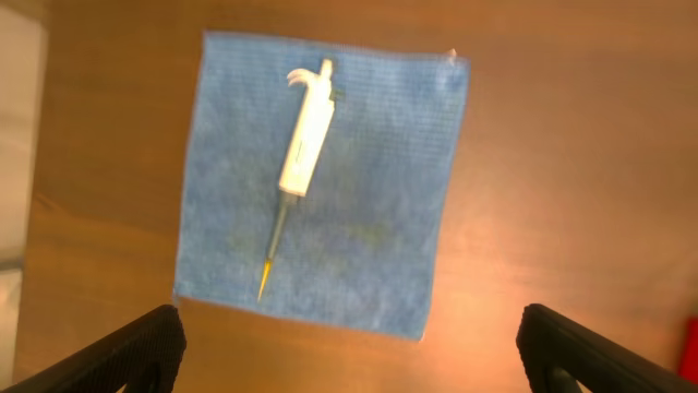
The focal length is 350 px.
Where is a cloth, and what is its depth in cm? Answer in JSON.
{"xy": [352, 272], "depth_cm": 39.1}
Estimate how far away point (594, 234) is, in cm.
37.2
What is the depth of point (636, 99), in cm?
36.3
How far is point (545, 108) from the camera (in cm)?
37.0
